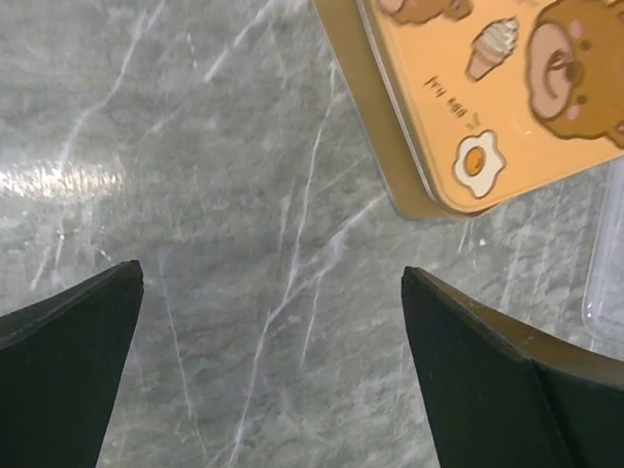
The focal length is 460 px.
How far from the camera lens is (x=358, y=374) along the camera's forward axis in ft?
1.025

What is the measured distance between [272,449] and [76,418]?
8.23 inches

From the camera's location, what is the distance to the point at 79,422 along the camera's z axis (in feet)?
0.344

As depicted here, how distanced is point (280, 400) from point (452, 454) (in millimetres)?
199

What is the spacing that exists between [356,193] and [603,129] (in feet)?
0.478

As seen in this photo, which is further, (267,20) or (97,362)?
(267,20)

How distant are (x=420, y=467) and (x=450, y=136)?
233mm

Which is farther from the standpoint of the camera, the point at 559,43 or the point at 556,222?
the point at 556,222

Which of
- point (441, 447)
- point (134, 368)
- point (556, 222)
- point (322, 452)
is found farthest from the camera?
point (556, 222)

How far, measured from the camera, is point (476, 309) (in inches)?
4.25

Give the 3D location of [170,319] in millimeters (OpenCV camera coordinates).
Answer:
(-81, 49, 263)

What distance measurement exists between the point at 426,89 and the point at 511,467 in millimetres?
205

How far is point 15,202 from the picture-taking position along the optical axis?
230 millimetres

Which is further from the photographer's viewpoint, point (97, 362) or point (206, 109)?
point (206, 109)

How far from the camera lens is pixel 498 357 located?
0.083m

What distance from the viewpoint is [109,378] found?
0.402 feet

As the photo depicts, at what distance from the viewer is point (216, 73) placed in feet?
0.890

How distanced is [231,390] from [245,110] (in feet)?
0.556

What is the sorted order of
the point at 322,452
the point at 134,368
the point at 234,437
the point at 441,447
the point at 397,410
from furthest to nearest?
the point at 397,410 > the point at 322,452 > the point at 234,437 > the point at 134,368 > the point at 441,447

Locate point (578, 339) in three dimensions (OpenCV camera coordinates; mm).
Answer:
(221, 88, 396)

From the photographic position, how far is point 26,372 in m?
0.083

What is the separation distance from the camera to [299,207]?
294 millimetres

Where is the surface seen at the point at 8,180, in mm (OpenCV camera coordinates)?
(-156, -28, 229)
